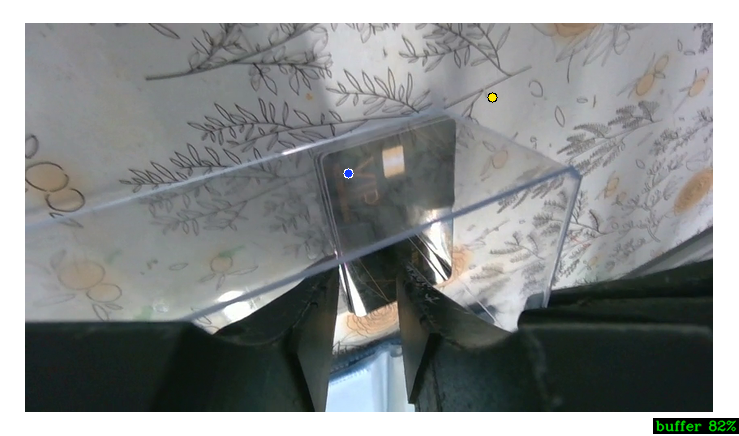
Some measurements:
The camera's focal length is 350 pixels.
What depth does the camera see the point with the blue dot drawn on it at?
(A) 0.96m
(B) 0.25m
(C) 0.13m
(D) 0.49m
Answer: C
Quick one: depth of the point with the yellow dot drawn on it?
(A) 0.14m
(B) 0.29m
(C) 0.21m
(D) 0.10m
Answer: A
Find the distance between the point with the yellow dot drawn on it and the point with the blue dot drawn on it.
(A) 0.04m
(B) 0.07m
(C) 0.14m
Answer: B
